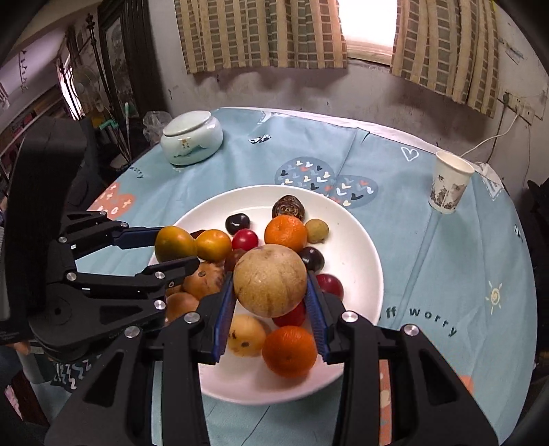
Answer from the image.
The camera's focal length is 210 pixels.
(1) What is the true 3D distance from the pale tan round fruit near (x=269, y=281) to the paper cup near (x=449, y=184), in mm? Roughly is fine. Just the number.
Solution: 301
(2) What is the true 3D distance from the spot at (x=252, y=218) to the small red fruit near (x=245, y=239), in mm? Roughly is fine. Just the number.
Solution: 56
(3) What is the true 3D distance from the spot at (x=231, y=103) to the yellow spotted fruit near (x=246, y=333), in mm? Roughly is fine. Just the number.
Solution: 1236
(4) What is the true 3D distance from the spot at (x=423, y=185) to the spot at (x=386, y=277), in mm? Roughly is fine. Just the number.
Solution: 206
